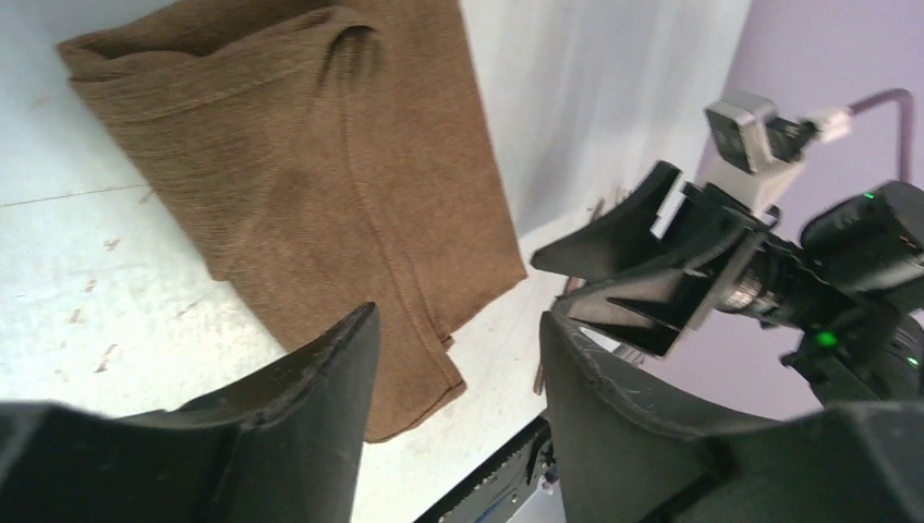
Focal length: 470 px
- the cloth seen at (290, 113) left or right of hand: Left.
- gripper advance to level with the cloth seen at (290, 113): 50 millimeters.
